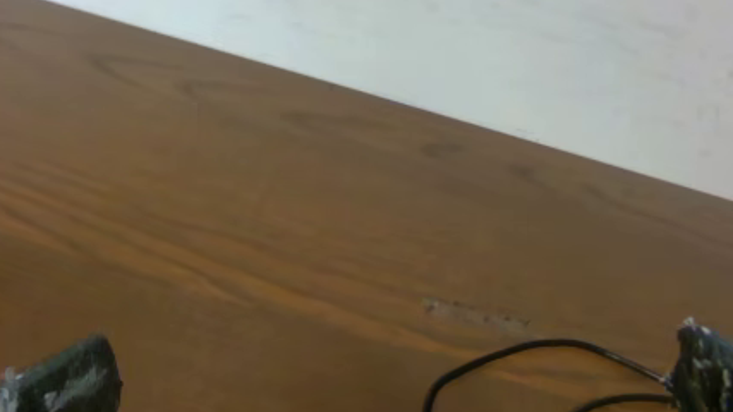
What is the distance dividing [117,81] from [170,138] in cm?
10.7

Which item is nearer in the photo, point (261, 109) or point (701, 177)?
point (261, 109)

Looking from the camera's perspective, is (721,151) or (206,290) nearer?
(206,290)

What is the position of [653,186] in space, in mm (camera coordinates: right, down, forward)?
(314, -22, 596)

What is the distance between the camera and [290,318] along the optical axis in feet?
1.070

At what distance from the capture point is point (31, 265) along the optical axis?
31.4cm

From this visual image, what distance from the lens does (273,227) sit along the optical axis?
0.390m

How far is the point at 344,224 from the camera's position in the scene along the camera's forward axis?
412 millimetres

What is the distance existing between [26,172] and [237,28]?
29.3cm

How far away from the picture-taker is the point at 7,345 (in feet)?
0.886

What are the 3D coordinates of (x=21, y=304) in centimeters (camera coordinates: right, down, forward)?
(-17.7, 5.1, 29.1)

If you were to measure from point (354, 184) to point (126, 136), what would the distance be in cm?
18.3

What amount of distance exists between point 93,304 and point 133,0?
419mm

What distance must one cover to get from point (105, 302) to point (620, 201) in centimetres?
46.5

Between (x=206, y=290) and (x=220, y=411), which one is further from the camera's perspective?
(x=206, y=290)

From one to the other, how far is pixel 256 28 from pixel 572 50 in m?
0.333

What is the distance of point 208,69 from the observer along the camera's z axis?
0.576 m

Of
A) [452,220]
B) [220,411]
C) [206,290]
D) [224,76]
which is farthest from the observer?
[224,76]

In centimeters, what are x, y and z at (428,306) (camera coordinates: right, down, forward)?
(4.0, 6.5, 36.0)

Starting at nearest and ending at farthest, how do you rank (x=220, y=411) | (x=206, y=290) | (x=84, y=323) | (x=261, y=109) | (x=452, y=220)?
(x=220, y=411), (x=84, y=323), (x=206, y=290), (x=452, y=220), (x=261, y=109)

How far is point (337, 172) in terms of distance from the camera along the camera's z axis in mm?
470

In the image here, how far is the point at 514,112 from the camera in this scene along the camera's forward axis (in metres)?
0.601

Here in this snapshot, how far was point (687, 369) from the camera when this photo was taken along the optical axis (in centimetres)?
9.0
